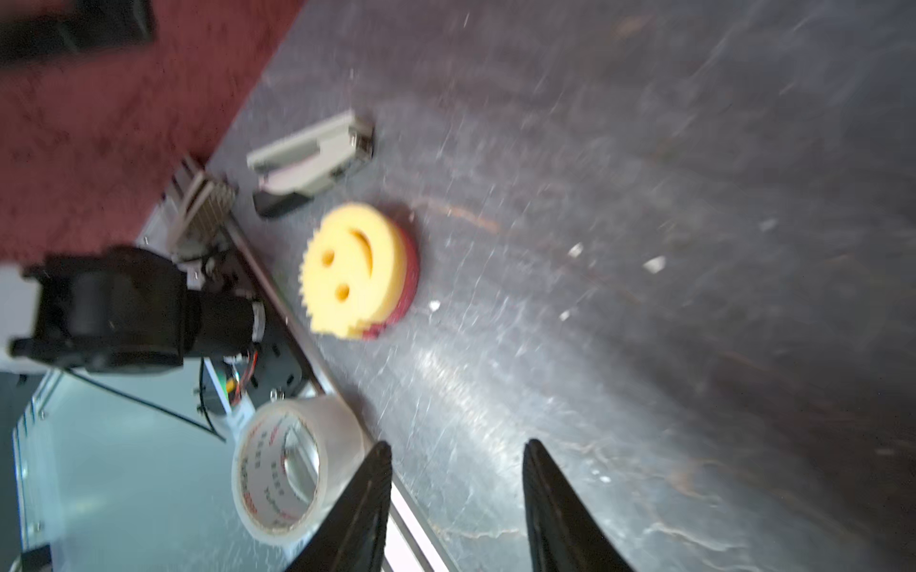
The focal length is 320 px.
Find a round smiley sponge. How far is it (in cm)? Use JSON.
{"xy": [358, 277], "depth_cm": 25.6}
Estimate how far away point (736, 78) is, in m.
0.205
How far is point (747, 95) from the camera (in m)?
0.201
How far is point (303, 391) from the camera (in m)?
0.306
